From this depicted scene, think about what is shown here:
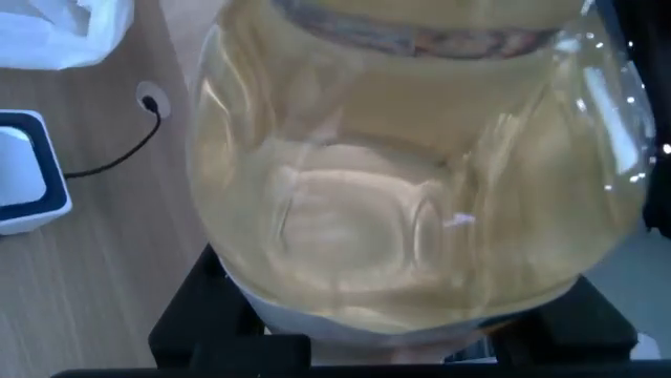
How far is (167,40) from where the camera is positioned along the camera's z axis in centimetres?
51.2

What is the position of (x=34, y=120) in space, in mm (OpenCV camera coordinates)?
(-278, -62, 313)

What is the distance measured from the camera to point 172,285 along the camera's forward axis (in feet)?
1.46

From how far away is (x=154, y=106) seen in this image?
487 millimetres

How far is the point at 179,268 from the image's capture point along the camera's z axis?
0.46 m

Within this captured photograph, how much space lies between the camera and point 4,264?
0.30 metres

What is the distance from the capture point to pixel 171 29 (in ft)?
1.67

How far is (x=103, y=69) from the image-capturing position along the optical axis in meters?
0.43

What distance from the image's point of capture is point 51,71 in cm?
37.3

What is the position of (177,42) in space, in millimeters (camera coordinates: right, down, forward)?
(-233, -216, 507)

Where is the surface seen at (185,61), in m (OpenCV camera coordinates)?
(-0.221, -0.187, 0.505)

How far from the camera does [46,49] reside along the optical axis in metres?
0.35
